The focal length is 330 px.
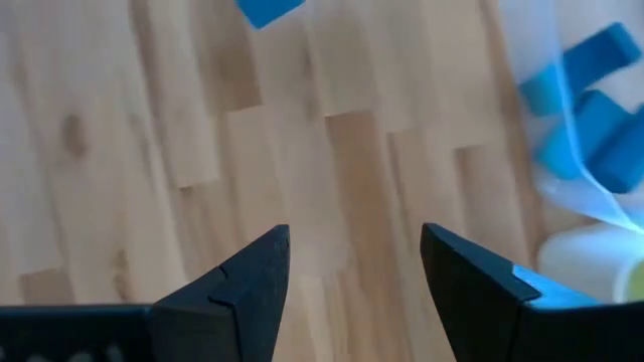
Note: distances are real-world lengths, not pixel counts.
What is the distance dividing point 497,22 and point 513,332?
0.864ft

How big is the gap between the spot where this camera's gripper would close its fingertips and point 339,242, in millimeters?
149

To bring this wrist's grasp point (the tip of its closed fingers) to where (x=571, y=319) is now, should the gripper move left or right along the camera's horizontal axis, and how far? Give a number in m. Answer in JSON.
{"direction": "right", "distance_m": 0.026}

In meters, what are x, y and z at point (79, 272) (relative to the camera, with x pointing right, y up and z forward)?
(-0.198, -0.072, 0.258)

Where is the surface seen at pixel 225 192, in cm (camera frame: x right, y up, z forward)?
(-8.0, -0.8, 25.6)

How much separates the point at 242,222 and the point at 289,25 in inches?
6.22

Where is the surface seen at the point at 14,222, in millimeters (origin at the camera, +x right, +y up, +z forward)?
(-251, -33, 259)

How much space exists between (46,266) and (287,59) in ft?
0.83

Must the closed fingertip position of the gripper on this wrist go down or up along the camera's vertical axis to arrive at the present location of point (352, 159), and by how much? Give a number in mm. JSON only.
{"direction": "up", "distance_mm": 36}

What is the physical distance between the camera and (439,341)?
261 millimetres

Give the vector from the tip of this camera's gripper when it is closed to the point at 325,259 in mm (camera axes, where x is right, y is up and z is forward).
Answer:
(-12, -43, 146)

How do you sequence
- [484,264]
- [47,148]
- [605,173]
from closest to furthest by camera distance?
[484,264], [605,173], [47,148]

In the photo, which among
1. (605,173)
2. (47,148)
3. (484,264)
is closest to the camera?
(484,264)

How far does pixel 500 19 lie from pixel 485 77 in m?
0.05

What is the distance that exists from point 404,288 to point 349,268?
4.5 centimetres

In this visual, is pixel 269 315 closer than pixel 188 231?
Yes

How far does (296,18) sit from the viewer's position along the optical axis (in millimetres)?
251

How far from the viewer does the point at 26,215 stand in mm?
257

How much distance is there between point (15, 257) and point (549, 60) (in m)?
0.44

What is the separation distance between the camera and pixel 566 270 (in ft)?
0.73

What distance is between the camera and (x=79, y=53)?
0.831ft

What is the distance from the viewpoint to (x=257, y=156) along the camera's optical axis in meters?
0.25

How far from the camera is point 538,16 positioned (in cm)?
25.1

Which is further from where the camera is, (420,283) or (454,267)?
(420,283)

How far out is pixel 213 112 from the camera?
0.25 meters

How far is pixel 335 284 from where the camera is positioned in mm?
256

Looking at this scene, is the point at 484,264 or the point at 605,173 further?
the point at 605,173
